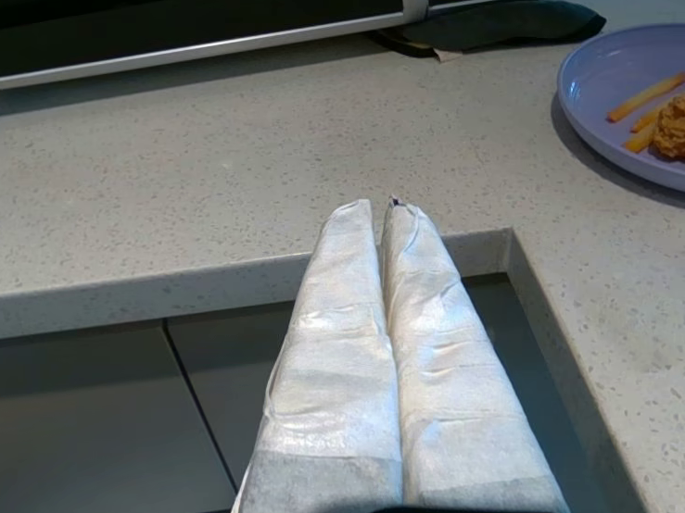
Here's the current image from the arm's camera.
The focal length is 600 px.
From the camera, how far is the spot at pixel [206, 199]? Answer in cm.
38.5
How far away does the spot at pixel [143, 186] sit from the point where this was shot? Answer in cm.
39.8
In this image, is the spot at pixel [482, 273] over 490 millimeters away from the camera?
Nope
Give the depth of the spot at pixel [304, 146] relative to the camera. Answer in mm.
421
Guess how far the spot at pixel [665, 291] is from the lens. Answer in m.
0.310
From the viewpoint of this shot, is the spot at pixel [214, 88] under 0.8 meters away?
Yep
